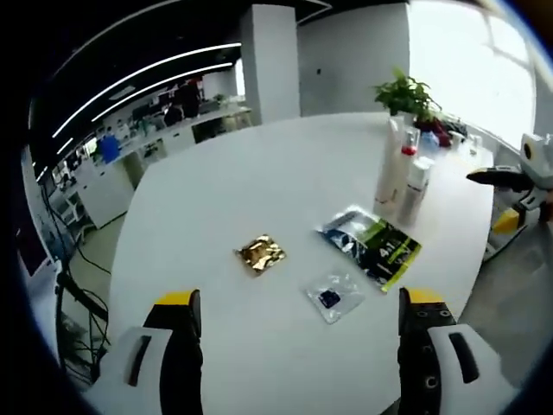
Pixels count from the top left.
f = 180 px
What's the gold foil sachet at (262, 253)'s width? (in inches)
2.3 inches

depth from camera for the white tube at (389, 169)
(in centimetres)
26.3 centimetres

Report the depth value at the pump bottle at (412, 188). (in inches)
9.9 inches

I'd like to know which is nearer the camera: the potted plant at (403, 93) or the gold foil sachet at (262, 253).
the gold foil sachet

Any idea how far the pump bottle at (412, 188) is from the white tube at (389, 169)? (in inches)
2.0 inches

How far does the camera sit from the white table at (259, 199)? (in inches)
15.5 inches

